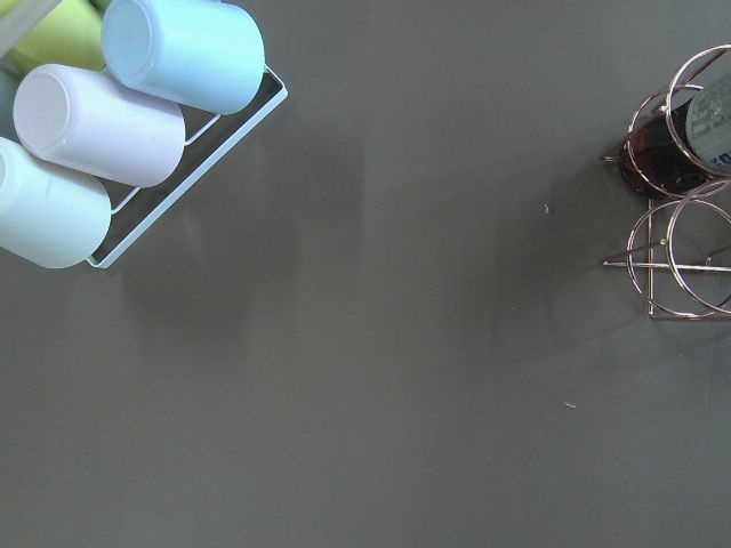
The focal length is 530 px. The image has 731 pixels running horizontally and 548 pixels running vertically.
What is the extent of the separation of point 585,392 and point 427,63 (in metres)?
0.313

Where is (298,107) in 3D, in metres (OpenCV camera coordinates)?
(-0.060, -0.151, 0.475)

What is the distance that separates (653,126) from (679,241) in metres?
0.123

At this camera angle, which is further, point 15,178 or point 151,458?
point 151,458

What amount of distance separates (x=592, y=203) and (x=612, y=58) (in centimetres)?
13.0

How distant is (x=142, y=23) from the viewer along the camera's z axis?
0.317 meters

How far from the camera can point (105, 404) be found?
0.462m

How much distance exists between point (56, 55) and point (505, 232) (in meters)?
0.366

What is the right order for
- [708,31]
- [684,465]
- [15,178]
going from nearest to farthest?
1. [15,178]
2. [684,465]
3. [708,31]

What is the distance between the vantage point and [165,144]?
1.210 ft

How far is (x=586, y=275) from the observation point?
44.7cm

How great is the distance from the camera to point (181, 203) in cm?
47.4

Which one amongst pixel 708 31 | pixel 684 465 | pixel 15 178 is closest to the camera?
pixel 15 178

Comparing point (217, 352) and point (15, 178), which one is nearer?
point (15, 178)

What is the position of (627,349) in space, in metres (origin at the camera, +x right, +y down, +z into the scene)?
(0.217, 0.060, 0.440)

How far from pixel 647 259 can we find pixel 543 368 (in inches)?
4.98

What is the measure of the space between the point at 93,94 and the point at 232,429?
280mm

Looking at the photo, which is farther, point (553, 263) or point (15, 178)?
point (553, 263)

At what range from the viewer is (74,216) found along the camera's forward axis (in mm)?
359

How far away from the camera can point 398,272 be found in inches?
17.98

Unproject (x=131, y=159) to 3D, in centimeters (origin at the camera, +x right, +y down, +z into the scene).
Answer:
(-15.7, -7.9, 35.6)

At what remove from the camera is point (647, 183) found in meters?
0.411

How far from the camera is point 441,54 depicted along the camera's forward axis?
471 millimetres
